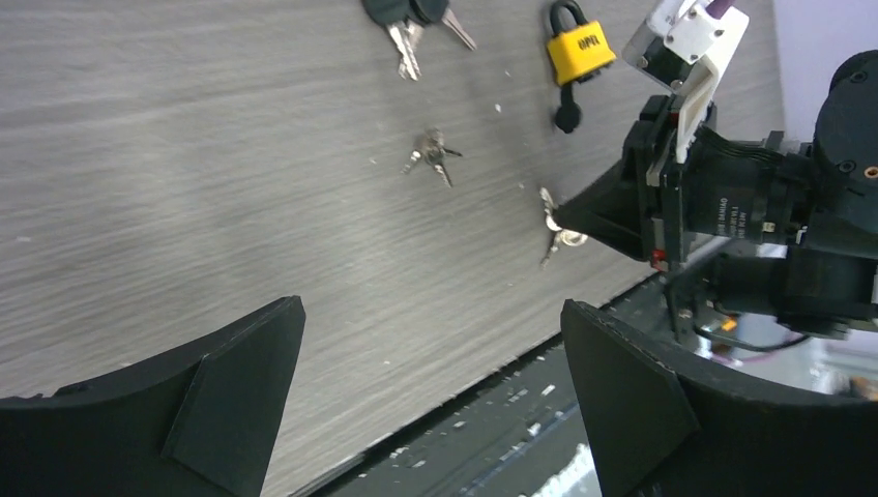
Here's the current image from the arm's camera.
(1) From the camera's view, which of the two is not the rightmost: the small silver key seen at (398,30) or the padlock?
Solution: the small silver key
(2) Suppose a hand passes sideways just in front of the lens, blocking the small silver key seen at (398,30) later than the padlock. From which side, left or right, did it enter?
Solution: right
